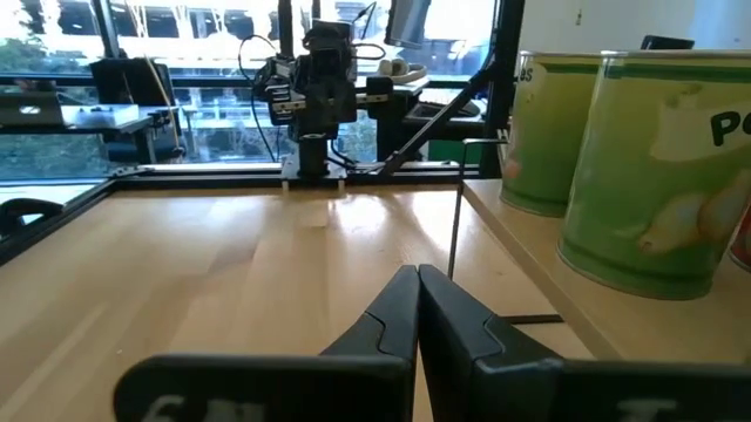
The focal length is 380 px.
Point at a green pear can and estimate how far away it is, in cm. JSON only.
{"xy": [661, 189], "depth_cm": 14.7}
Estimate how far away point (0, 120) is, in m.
1.635
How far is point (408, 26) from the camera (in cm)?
125.5
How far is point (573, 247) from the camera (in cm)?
18.5
